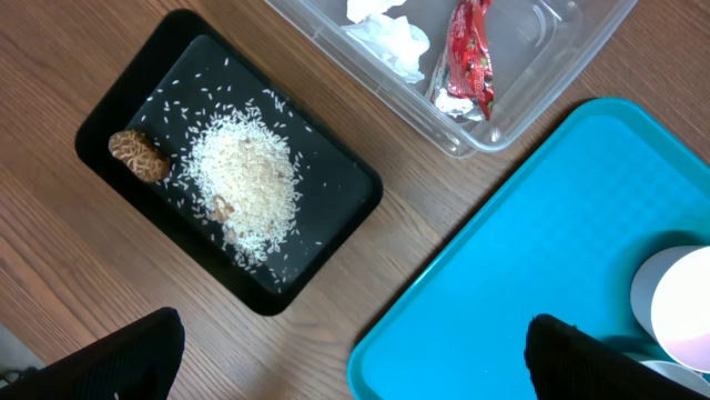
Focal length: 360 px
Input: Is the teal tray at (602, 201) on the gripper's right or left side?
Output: right
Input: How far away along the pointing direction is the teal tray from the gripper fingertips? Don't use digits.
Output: twenty-six centimetres
